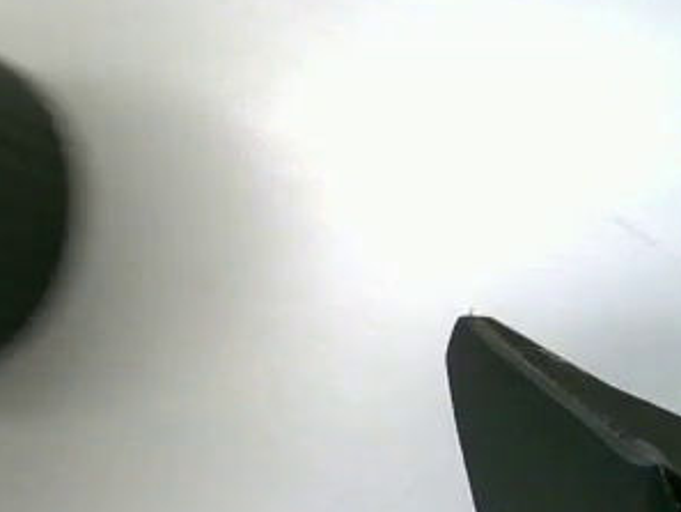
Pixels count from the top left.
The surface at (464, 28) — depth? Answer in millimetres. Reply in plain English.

Measured from the camera, the surface at (464, 28) is 407 millimetres away.

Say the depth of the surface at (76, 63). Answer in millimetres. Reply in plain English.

In this image, the depth of the surface at (76, 63) is roughly 464 millimetres.

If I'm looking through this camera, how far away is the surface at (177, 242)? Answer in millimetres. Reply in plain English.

From the viewpoint of this photo, the surface at (177, 242) is 439 millimetres away.

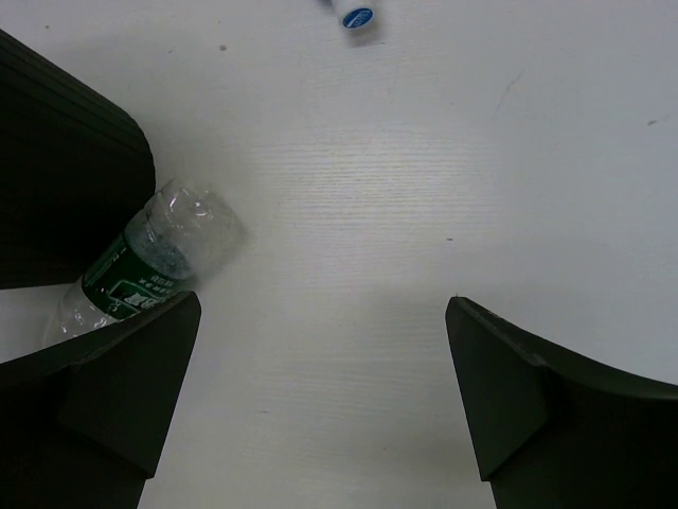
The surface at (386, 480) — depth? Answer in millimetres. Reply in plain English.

Measured from the camera, the surface at (386, 480) is 323 millimetres away.

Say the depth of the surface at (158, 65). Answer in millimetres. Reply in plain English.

In this image, the depth of the surface at (158, 65) is roughly 393 millimetres.

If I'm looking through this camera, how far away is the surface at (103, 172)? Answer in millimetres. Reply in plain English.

From the viewpoint of this photo, the surface at (103, 172) is 324 millimetres away.

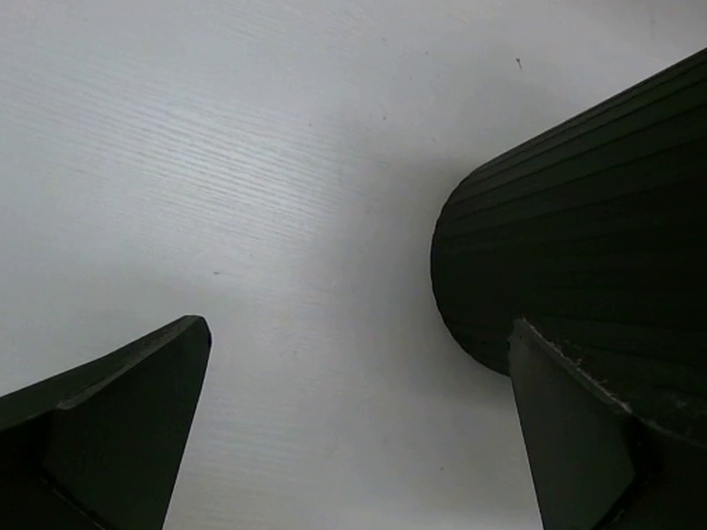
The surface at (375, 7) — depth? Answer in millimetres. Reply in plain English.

Measured from the camera, the surface at (375, 7) is 413 millimetres away.

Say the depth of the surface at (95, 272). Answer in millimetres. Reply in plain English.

In this image, the depth of the surface at (95, 272) is roughly 338 millimetres.

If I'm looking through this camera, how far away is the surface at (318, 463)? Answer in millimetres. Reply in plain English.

From the viewpoint of this photo, the surface at (318, 463) is 381 millimetres away.

